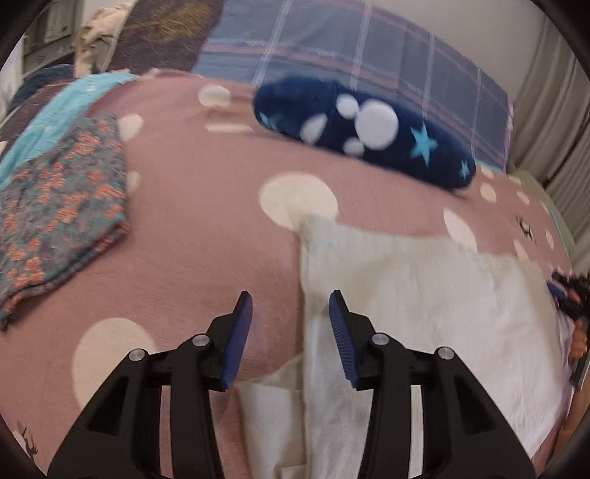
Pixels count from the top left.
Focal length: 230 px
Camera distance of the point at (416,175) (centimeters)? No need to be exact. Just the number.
29
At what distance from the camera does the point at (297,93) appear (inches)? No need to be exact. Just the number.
9
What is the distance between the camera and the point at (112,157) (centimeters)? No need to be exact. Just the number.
20
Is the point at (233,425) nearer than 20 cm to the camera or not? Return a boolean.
True
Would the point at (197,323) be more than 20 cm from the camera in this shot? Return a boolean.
False
